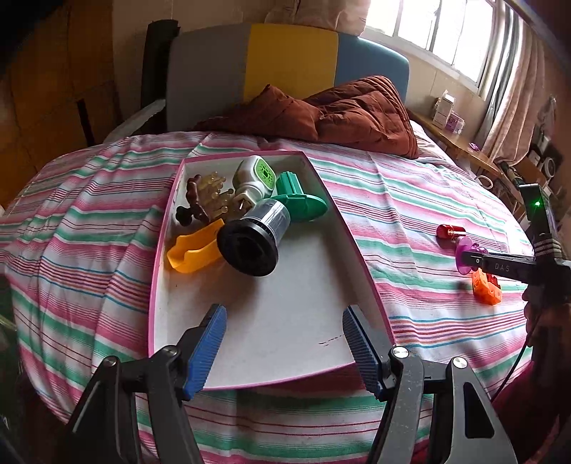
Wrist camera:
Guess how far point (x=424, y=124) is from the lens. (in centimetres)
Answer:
I'd say 84.6 centimeters.
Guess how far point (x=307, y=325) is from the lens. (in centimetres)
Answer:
I'd say 18.2 centimeters.
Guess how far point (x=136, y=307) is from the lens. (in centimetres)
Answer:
I'd say 17.4 centimeters.
